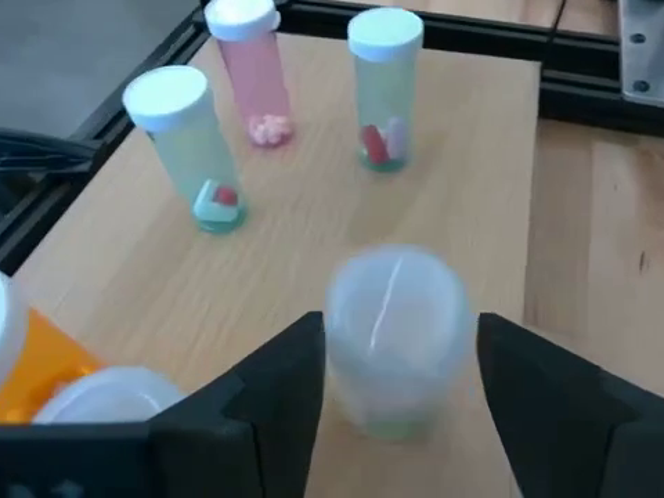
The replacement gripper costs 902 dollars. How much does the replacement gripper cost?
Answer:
902 dollars
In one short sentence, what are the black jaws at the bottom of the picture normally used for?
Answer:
They are used to grip and pick up objects.
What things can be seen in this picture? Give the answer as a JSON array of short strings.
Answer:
["pink container with white lid", "greenish clear containers with white lids", "orange container", "pills", "wooden board", "black gripper fingers", "black metal frame"]
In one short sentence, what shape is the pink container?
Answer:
It is a tall, narrow cylinder.
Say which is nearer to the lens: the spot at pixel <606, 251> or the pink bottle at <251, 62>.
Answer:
pink bottle at <251, 62>
